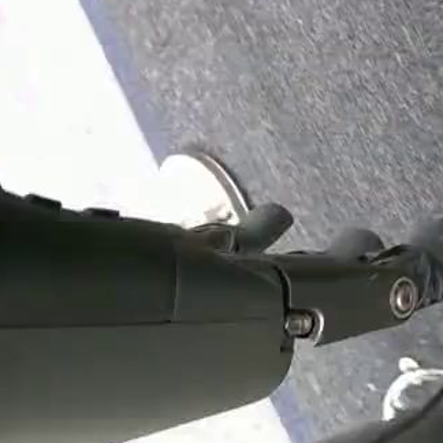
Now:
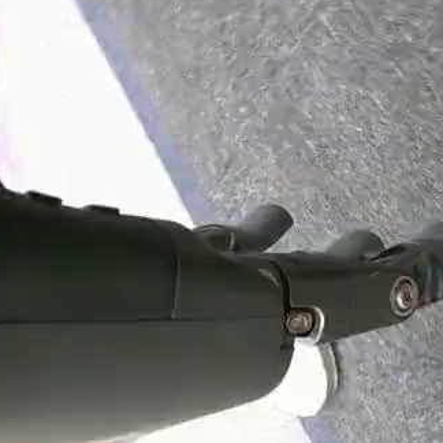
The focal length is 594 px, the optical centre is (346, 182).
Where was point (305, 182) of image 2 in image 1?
[243, 70]
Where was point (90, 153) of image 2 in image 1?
[19, 17]
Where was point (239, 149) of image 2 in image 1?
[178, 29]
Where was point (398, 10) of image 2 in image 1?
out of view
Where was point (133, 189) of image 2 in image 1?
[64, 60]
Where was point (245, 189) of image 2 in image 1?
[182, 71]
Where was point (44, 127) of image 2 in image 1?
out of view
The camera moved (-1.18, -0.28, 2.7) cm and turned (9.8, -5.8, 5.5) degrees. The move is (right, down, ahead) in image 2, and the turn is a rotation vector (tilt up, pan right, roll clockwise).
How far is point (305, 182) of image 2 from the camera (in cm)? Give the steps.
Match in image 1: (243, 70)
Lens distortion: small
Corrected for the turn = (243, 70) rotated by (-9.8, 5.8, -5.5) degrees = (300, 181)
Parallax in x = 300 − 305 = -5 px, too small to triangulate
Depth ≈ 102.8 cm
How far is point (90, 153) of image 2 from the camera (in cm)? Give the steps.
Match in image 1: (19, 17)
Lens distortion: too large to triangulate
Depth ≈ 180.3 cm
